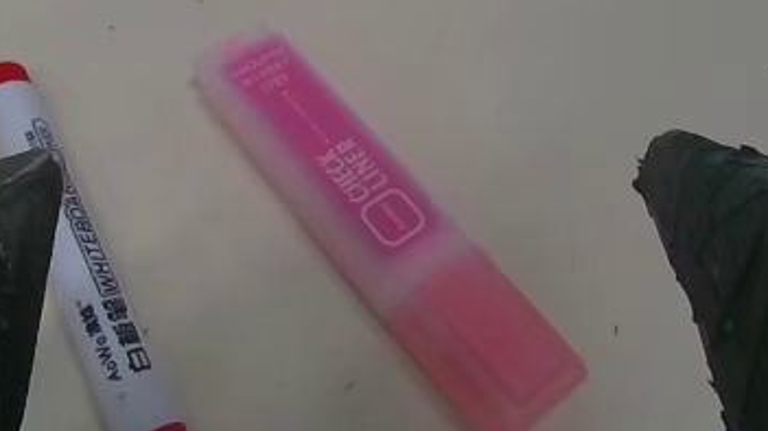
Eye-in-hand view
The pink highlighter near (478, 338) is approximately 0.024 m in width.
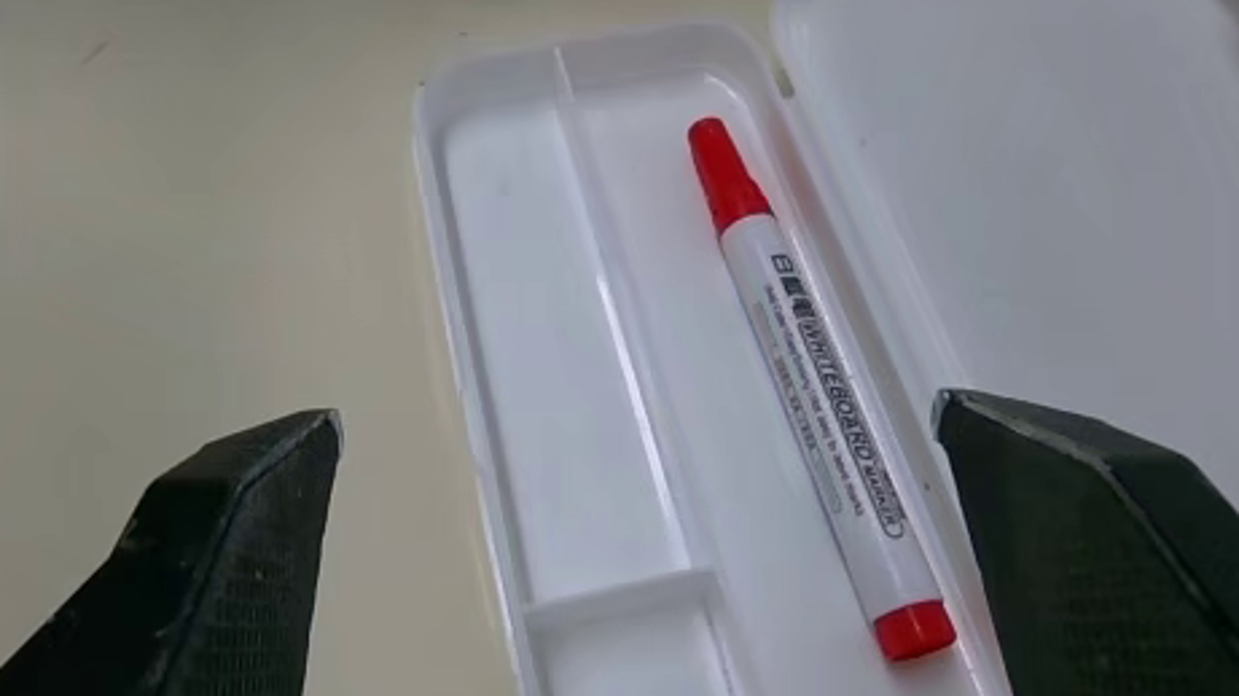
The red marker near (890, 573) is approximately 0.015 m in width.
